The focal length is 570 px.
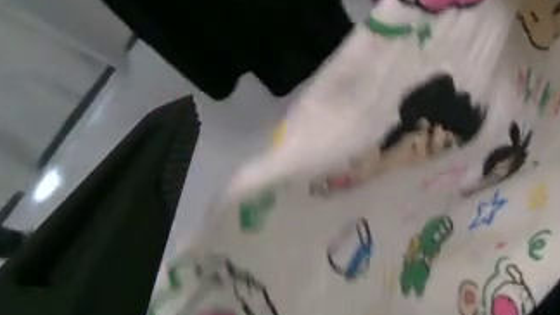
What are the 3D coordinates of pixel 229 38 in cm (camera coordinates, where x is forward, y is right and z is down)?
(84.1, -7.2, -17.5)

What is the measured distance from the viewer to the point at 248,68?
0.94m

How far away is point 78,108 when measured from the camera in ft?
5.44

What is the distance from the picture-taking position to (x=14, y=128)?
62.34 inches

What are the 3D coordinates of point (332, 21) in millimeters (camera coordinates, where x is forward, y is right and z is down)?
(822, 80, -201)

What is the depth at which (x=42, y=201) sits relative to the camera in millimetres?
1630

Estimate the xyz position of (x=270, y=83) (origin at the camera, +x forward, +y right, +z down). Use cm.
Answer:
(96.5, -1.2, -12.5)

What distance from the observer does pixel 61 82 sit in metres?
1.60

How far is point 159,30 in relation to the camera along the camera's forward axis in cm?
79.1

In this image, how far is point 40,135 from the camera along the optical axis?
163.1 cm

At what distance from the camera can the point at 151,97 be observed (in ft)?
5.24

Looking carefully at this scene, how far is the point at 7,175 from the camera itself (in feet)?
5.18
